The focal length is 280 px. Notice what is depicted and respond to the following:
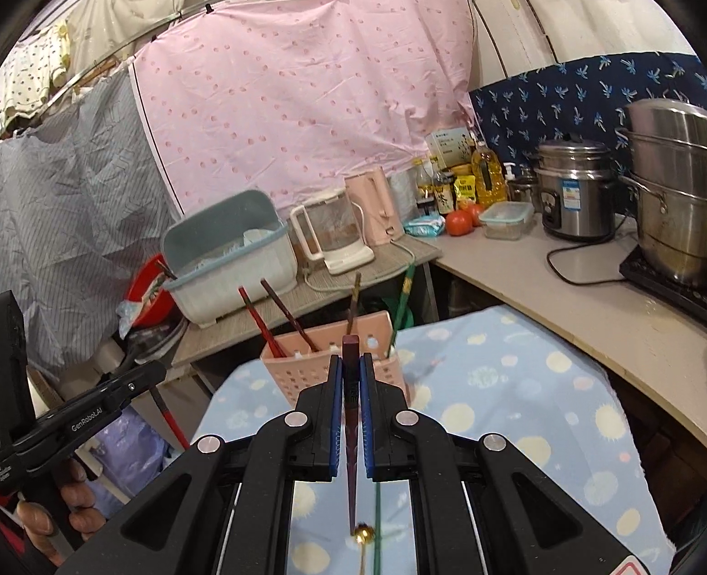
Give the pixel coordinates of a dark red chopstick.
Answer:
(351, 466)

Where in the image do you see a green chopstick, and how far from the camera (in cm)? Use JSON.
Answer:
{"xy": [377, 525], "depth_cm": 24.2}

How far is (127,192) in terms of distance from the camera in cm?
73.5

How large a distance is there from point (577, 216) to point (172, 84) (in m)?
1.328

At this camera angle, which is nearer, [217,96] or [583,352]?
[583,352]

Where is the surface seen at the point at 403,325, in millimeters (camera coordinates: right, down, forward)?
(161, 122, 904)

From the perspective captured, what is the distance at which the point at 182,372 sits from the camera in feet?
2.402

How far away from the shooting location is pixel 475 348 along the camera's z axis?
466mm

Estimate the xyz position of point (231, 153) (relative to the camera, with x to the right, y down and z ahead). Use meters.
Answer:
(-0.420, -0.463, 0.831)

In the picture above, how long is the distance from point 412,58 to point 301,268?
95.4 cm

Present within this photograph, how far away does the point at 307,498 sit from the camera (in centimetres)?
29.9

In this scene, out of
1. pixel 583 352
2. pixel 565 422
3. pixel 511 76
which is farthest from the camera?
pixel 511 76

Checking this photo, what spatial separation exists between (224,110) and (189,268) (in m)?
0.568

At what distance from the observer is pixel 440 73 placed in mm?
877

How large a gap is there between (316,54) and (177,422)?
1419 millimetres

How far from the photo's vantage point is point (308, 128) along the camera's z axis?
0.879 m

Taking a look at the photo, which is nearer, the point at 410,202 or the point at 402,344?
the point at 402,344

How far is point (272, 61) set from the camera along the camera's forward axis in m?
0.735

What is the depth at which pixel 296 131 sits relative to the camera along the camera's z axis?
871 mm
